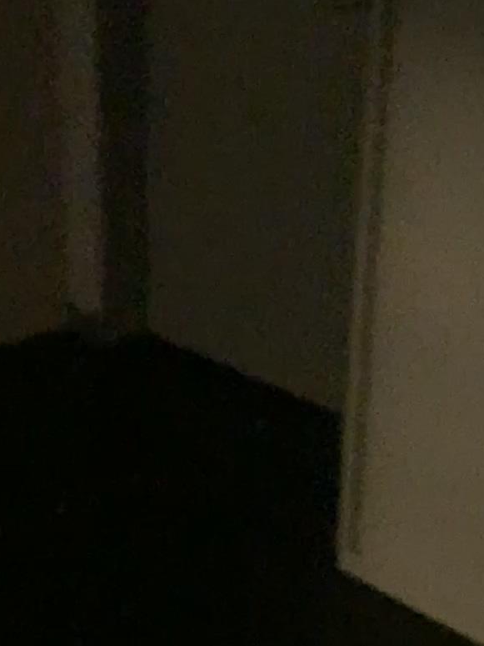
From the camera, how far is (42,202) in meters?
3.82

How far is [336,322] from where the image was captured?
3.38m

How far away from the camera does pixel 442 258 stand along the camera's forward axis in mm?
2348

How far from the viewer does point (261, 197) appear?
11.3 feet

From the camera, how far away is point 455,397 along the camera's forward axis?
7.89ft
